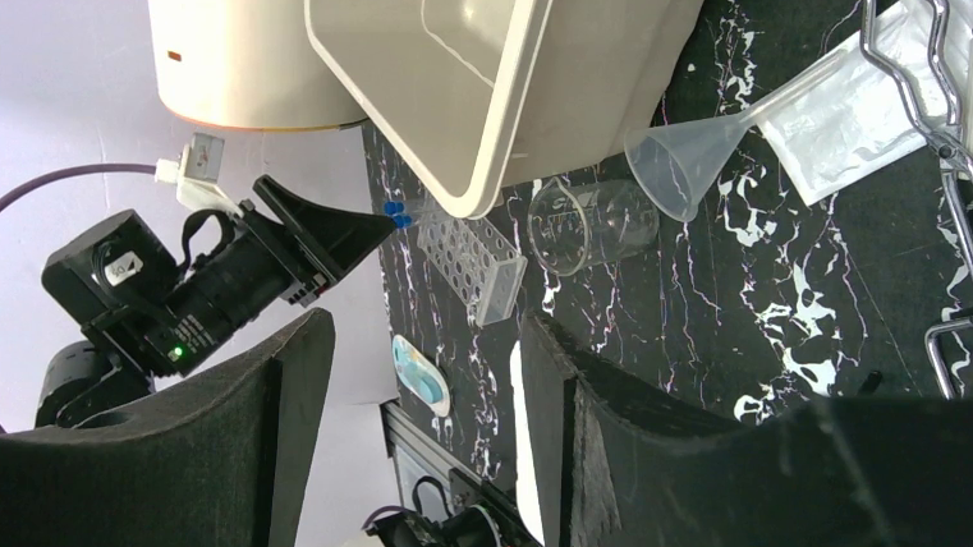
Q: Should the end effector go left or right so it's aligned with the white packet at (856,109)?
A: right
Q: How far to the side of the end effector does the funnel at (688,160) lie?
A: 13.5 cm right to line up with the funnel at (688,160).
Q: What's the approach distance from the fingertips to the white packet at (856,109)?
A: Roughly 12.9 cm ahead of the tips.
